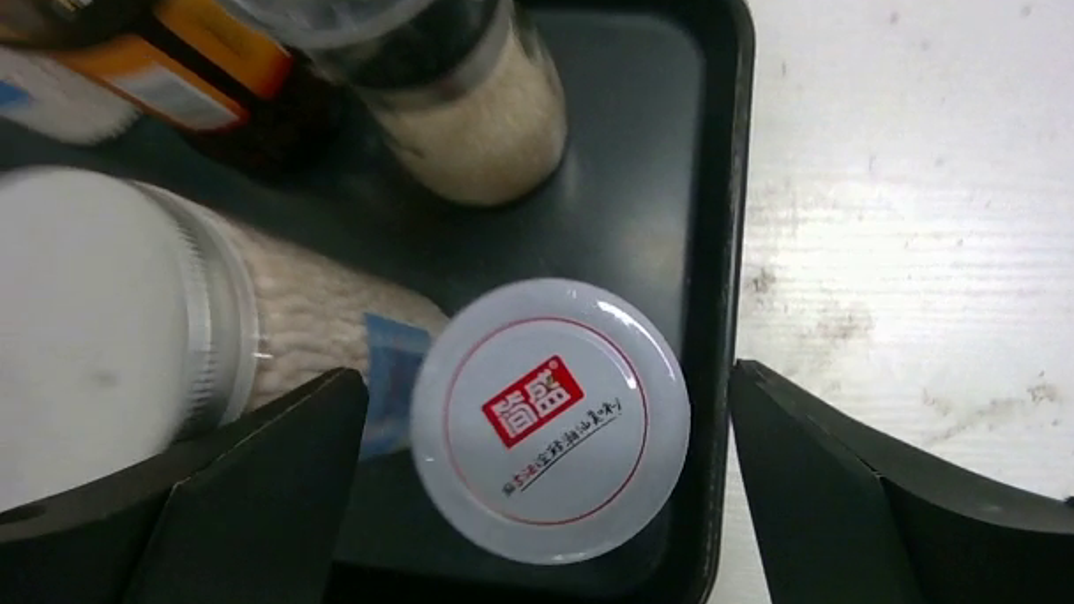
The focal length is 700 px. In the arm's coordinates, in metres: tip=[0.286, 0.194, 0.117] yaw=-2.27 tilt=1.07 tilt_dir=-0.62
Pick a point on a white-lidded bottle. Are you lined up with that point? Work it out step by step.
White-lidded bottle: pixel (154, 318)
Going straight down, the gripper lands at: (547, 381)
Error right in the image: about -0.052 m
Error up in the image: about 0.007 m
Image right, in the arm's axes = (cos(yaw), sin(yaw)) = (cos(-2.27), sin(-2.27)) = (-0.644, -0.765)
Image up, in the arm's axes = (-sin(yaw), cos(yaw)) = (0.765, -0.644)
Move = error right * image right + error up * image up = -0.052 * (-0.644, -0.765) + 0.007 * (0.765, -0.644) = (0.039, 0.035) m
Goal = tip + move = (0.286, 0.194) + (0.039, 0.035) = (0.325, 0.229) m
Distance to move = sqrt(0.039^2 + 0.035^2) = 0.052 m
Lined up (within 0.02 m)? 0.052 >= 0.02, so no
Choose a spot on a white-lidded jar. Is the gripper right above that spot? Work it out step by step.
White-lidded jar: pixel (552, 408)
Going straight down, the gripper lands at: (547, 381)
Error right in the image: about 0.001 m
Error up in the image: about -0.006 m
Image right, in the arm's axes = (cos(yaw), sin(yaw)) = (cos(-2.27), sin(-2.27)) = (-0.644, -0.765)
Image up, in the arm's axes = (-sin(yaw), cos(yaw)) = (0.765, -0.644)
Move = error right * image right + error up * image up = 0.001 * (-0.644, -0.765) + (-0.006) * (0.765, -0.644) = (-0.005, 0.003) m
Goal = tip + move = (0.286, 0.194) + (-0.005, 0.003) = (0.281, 0.197) m
Distance to move = sqrt((-0.005)^2 + 0.003^2) = 0.006 m
Lined up (within 0.02 m)? 0.006 < 0.02, so yes
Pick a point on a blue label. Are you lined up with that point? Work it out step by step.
Blue label: pixel (398, 347)
Going straight down, the gripper lands at: (547, 381)
Error right in the image: about -0.043 m
Error up in the image: about 0.011 m
Image right, in the arm's axes = (cos(yaw), sin(yaw)) = (cos(-2.27), sin(-2.27)) = (-0.644, -0.765)
Image up, in the arm's axes = (-sin(yaw), cos(yaw)) = (0.765, -0.644)
Move = error right * image right + error up * image up = -0.043 * (-0.644, -0.765) + 0.011 * (0.765, -0.644) = (0.036, 0.026) m
Goal = tip + move = (0.286, 0.194) + (0.036, 0.026) = (0.322, 0.220) m
Distance to move = sqrt(0.036^2 + 0.026^2) = 0.044 m
Lined up (within 0.02 m)? 0.044 >= 0.02, so no
